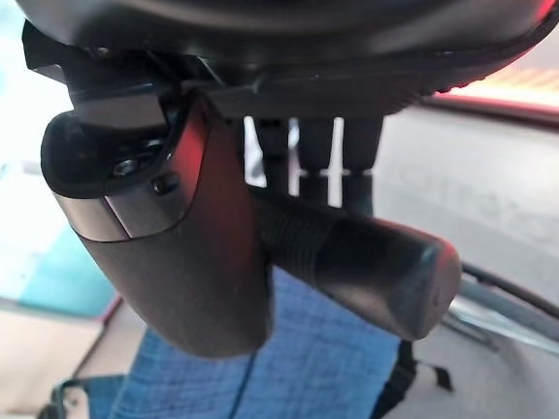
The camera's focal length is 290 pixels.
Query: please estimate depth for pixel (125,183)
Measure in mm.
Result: The distance between the lens and pixel (125,183) is 53 mm.
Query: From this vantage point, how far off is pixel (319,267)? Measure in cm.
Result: Looking through the camera, pixel (319,267) is about 8.7 cm away.
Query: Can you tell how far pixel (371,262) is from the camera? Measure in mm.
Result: Pixel (371,262) lies at roughly 79 mm from the camera.
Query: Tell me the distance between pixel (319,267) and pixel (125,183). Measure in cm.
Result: From pixel (319,267) to pixel (125,183) it is 5.7 cm.
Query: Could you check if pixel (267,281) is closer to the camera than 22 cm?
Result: yes
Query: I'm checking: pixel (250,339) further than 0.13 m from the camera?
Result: no
